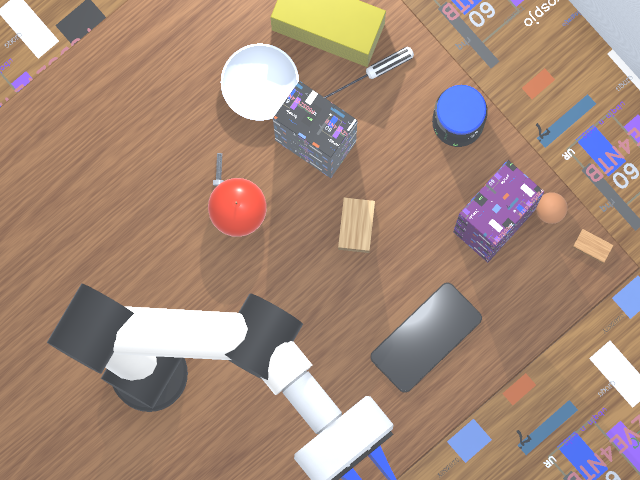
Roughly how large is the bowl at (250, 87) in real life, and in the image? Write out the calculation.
Actual span ≈ 10.5 cm
Endpoints: (234, 111), (278, 49)
Span in pixels = √((278 − 234)² + (111 − 49)²) = 76 px
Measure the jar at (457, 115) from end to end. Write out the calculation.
Actual span ≈ 7.0 cm
Endpoints: (434, 109), (484, 122)
Span in pixels = √((484 − 434)² + (122 − 109)²) = 52 px
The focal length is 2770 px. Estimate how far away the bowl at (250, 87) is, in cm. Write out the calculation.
Depth = focal length × actual span / span in pixels = 2770 × 10.5 / 76 = 382.7 cm
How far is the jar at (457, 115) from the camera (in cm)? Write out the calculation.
Depth = focal length × actual span / span in pixels = 2770 × 7.0 / 52 = 372.9 cm
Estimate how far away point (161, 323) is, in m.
3.484
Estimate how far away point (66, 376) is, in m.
3.777
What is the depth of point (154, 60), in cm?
383.5
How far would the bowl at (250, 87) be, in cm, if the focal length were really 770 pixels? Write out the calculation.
Depth = focal length × actual span / span in pixels = 770 × 10.5 / 76 = 106.4 cm
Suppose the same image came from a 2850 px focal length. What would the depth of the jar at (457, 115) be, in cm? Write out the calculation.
Depth = focal length × actual span / span in pixels = 2850 × 7.0 / 52 = 383.7 cm
